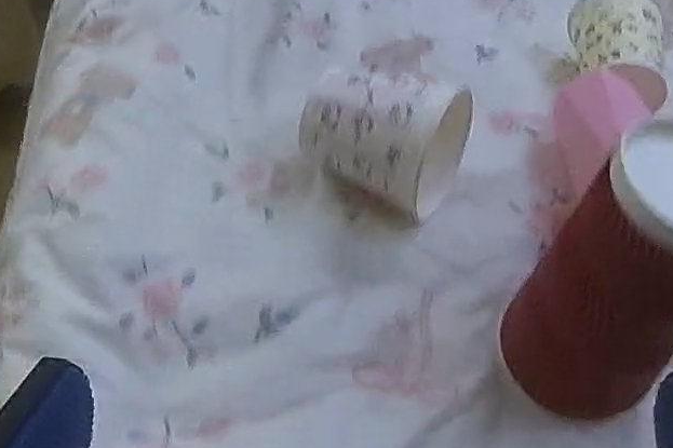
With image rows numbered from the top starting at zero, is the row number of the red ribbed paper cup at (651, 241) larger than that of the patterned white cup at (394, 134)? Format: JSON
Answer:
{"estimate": "yes"}
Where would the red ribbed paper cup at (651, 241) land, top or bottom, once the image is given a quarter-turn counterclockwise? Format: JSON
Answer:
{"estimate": "top"}
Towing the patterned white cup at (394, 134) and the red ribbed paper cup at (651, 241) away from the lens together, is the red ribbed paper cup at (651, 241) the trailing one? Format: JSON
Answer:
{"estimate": "yes"}
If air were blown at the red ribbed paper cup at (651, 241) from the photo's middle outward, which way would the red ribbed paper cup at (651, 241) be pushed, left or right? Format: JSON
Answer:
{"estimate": "right"}
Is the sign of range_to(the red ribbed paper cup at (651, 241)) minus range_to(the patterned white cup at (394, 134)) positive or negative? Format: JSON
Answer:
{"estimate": "negative"}
